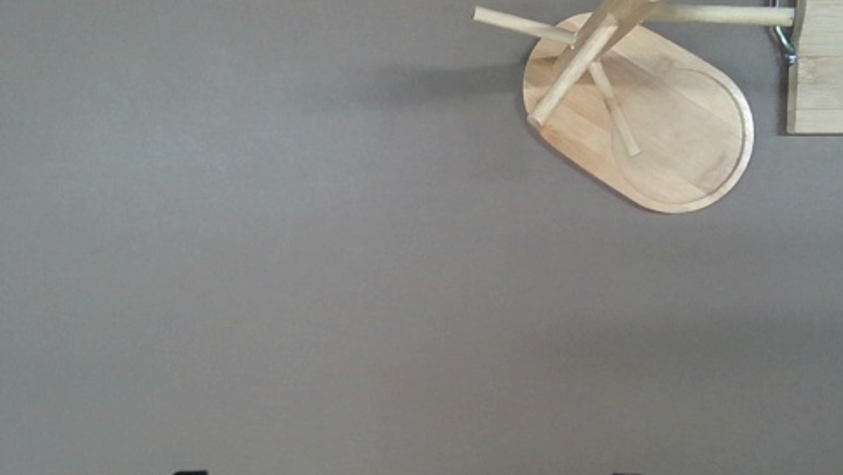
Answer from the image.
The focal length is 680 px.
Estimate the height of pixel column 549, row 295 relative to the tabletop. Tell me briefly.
Its height is 0.0 in.
